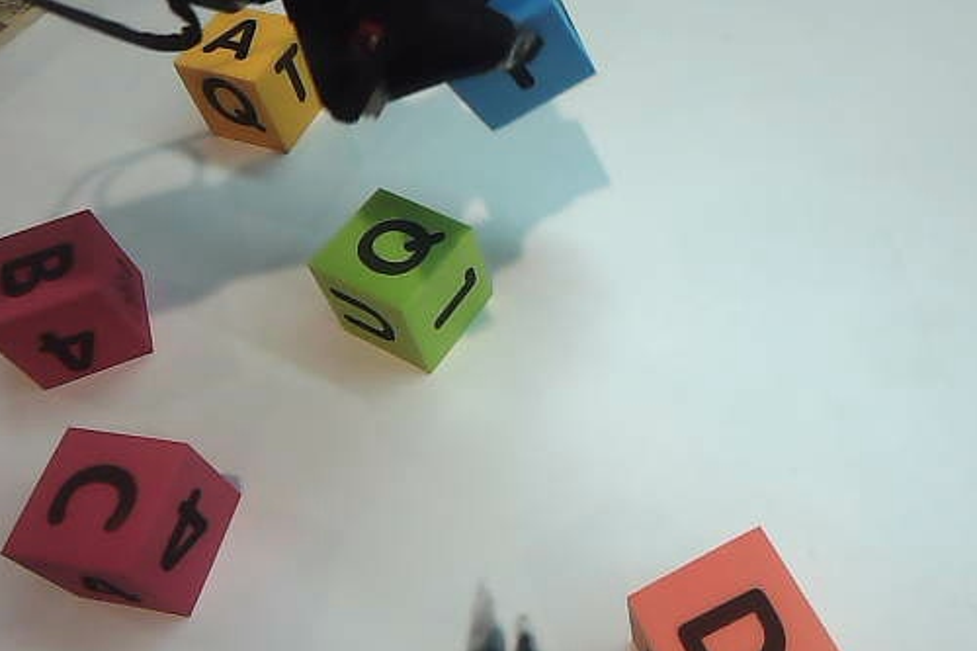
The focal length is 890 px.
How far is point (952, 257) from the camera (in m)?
0.413
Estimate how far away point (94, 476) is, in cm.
32.7
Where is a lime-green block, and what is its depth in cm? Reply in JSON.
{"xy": [403, 276], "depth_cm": 36.8}
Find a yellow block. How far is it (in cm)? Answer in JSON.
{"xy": [247, 77], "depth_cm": 44.8}
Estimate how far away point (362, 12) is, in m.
0.250
